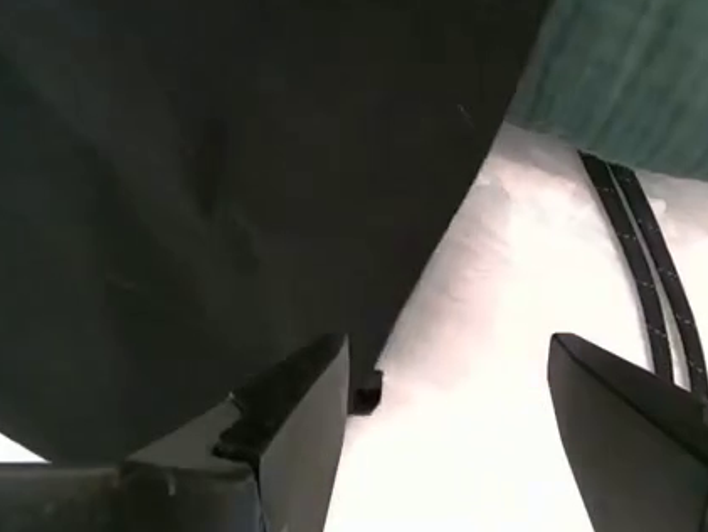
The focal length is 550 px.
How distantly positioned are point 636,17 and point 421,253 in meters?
0.08

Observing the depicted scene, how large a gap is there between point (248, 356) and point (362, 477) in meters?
0.06

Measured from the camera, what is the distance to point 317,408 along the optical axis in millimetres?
79

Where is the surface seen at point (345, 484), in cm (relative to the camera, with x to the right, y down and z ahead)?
(-0.3, 7.5, 18.8)

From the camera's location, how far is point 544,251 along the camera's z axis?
168mm

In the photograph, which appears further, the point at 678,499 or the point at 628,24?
the point at 628,24

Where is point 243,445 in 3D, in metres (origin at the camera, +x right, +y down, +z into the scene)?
(-0.013, 0.020, 0.063)

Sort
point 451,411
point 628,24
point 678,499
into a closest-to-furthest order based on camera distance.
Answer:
point 678,499 < point 628,24 < point 451,411

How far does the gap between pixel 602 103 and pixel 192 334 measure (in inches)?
5.79

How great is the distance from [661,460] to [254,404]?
0.05 m

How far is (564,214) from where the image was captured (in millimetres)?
166

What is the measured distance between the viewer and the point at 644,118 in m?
0.14

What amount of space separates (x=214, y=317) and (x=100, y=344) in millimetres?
43

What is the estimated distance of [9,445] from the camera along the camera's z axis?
213 mm

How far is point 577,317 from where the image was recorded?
167 millimetres

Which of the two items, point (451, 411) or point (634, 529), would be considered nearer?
point (634, 529)

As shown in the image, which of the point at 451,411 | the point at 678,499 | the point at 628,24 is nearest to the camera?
the point at 678,499

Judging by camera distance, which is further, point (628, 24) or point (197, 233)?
point (197, 233)

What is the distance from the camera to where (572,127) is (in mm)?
146

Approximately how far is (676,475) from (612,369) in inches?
0.90

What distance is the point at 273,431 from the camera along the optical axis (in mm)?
66

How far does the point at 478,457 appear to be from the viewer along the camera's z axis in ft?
0.58

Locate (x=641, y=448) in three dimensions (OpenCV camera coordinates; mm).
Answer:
(38, 24, 69)
